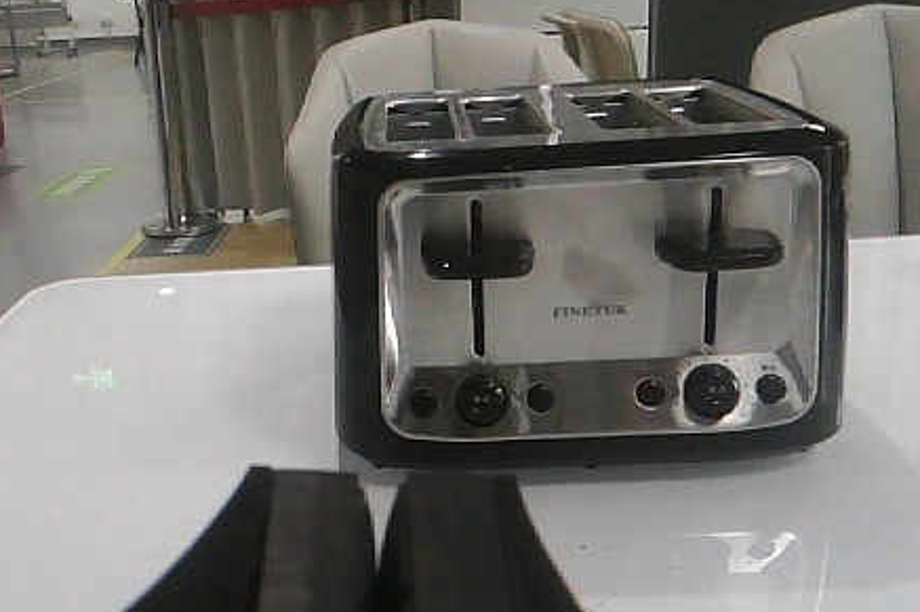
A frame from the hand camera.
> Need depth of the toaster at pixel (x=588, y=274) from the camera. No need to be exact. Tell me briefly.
510 millimetres, roughly.
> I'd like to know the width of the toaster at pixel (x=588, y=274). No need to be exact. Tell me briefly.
It measures about 249 millimetres.
